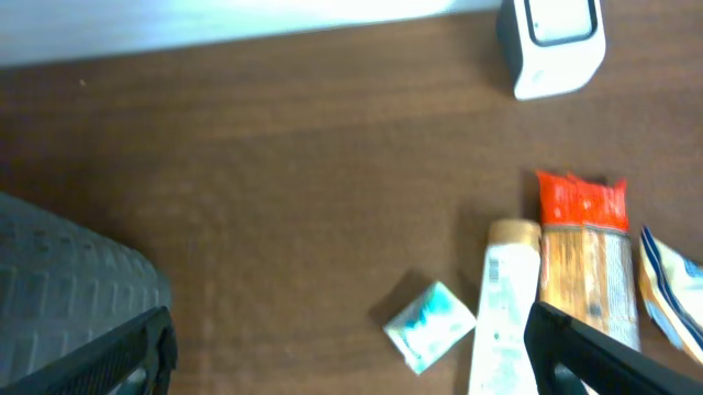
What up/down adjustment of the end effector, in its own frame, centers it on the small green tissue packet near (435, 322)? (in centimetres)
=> down: 18.1 cm
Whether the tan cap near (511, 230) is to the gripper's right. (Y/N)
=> Y
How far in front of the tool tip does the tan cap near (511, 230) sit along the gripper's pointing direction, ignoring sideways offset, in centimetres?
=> 22.9 cm
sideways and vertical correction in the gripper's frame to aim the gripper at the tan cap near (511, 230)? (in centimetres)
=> right: 15.6 cm, down: 11.0 cm
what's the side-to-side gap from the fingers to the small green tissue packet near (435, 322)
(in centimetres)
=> right: 7.9 cm
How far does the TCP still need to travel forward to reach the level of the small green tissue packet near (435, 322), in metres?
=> 0.181 m
